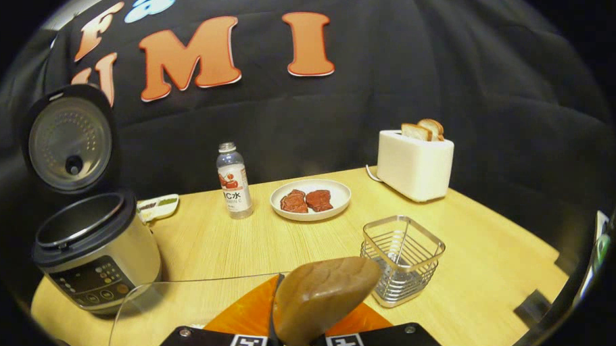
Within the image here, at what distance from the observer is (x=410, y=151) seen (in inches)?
17.65

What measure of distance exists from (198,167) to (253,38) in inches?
21.42

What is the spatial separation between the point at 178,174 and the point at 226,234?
412 millimetres

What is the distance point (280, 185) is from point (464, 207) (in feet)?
1.83

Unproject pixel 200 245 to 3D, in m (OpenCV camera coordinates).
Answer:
(-0.227, 0.174, 0.391)

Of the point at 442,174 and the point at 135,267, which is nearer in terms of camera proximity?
the point at 135,267

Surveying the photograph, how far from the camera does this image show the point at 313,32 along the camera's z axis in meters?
0.60

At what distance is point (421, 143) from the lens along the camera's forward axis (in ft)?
1.38

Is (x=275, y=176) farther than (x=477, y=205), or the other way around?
(x=275, y=176)

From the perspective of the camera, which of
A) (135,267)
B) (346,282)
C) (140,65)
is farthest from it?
(140,65)

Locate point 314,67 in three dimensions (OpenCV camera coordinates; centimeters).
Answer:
(2.6, -40.9, 65.2)

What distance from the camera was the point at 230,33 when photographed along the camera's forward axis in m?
0.53

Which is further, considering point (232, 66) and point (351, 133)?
point (351, 133)

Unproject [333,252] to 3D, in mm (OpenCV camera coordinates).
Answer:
(47, 157, 352)

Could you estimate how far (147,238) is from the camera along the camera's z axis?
285 millimetres

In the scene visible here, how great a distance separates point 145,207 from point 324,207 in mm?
572

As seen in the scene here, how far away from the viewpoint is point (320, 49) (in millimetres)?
630

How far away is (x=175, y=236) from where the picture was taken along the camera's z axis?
0.42 meters

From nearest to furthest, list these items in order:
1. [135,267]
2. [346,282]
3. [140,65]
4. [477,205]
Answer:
[346,282] < [135,267] < [477,205] < [140,65]

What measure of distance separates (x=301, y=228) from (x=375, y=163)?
0.51m

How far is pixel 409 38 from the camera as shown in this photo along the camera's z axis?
0.65m

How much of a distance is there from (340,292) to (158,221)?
2.079 feet

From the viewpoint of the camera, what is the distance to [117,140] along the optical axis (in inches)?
22.59
